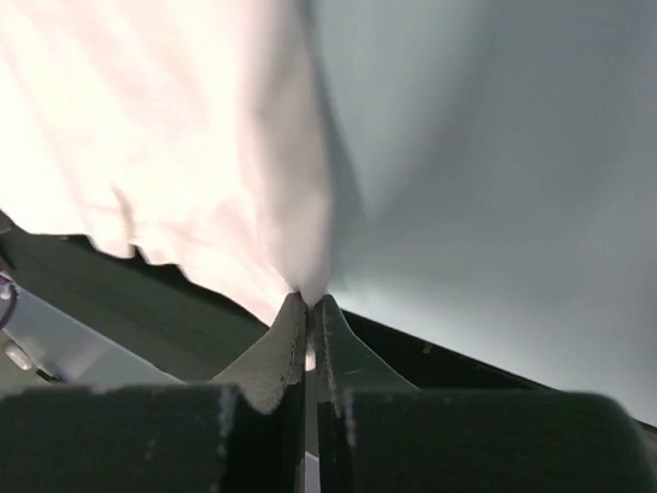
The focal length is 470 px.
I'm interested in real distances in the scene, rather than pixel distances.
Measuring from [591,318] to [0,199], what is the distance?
284 mm

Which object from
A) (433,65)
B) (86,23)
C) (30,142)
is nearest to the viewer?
(433,65)

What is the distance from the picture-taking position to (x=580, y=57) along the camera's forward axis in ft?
0.301

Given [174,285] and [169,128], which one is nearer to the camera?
[169,128]

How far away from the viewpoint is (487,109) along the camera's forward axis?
107 mm

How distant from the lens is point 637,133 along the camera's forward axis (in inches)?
3.73

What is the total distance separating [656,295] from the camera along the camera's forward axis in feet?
0.373

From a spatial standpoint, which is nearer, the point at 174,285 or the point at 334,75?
the point at 334,75

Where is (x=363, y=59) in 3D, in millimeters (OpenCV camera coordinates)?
(8, -44, 112)

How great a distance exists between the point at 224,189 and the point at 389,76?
66 mm

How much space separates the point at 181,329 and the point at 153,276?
0.038 meters

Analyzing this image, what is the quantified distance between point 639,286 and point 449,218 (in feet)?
0.159

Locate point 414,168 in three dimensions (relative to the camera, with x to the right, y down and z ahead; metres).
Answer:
(0.022, -0.021, 0.126)

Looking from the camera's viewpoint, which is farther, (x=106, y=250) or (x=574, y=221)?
(x=106, y=250)

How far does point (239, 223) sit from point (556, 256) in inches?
3.79

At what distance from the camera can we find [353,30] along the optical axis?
10.8cm

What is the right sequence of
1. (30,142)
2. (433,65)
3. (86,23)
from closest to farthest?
(433,65) → (86,23) → (30,142)

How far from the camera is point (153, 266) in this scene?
0.749 ft

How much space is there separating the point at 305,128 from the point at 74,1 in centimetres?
7.9

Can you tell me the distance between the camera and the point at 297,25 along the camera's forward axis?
0.110 m

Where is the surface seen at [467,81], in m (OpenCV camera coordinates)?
(0.030, -0.036, 0.105)

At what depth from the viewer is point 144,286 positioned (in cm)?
24.7

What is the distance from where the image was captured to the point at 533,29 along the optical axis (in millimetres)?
93
